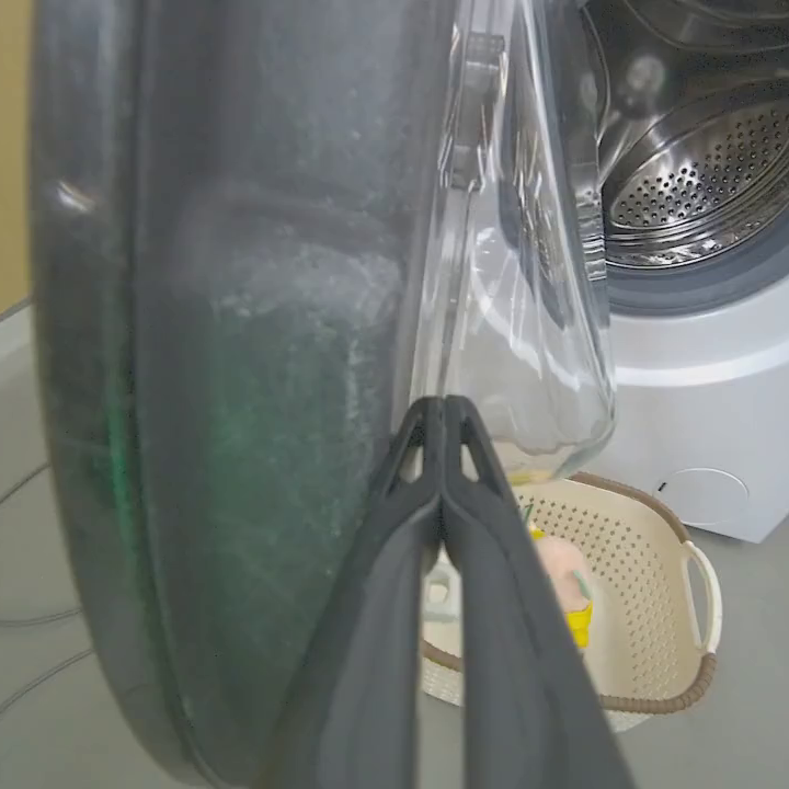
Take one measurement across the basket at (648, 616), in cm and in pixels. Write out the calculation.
Real span ≈ 23.7 cm
Endpoints: (592, 476), (686, 708)
Apparent span = √((686 − 592)² + (708 − 476)²) = 250 px
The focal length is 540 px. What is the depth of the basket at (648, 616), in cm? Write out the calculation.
Distance = focal length × real span ÷ apparent span = 540 × 23.7 ÷ 250 = 51.2 cm
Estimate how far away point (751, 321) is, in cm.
53.8
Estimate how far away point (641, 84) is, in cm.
74.6
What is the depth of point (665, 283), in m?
0.554
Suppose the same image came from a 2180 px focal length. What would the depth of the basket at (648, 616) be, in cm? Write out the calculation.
Distance = focal length × real span ÷ apparent span = 2180 × 23.7 ÷ 250 = 206.7 cm
